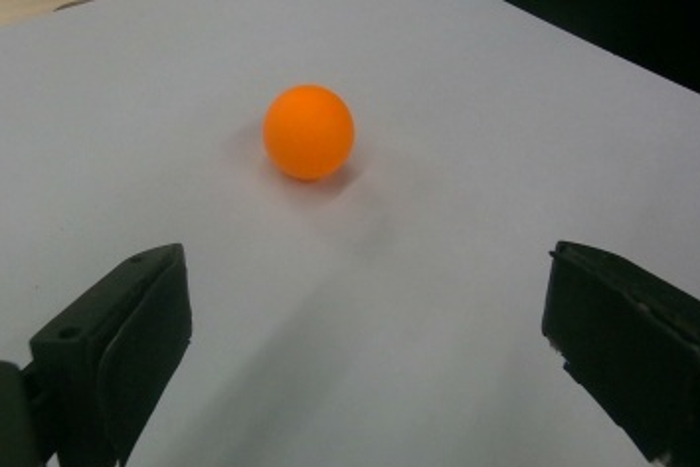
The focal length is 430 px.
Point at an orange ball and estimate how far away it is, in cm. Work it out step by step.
Position in the image: (307, 131)
Edges: (308, 84), (308, 181)
Size in the image = 181 - 84 = 97 px
Physical size ≈ 4.0 cm
Depth = focal length * physical size / size in the image = 430 * 4.0 / 97 = 17.7 cm
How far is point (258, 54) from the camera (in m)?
0.25
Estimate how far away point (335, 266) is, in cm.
17.3
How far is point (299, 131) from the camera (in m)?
0.17
